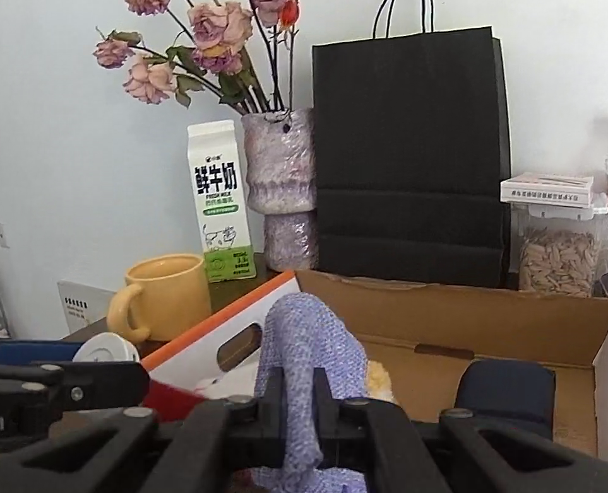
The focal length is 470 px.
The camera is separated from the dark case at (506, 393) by 286 millimeters.
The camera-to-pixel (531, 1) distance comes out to 515 millimeters.
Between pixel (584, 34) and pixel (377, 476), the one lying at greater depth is pixel (584, 34).
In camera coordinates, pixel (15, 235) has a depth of 1381 millimeters.
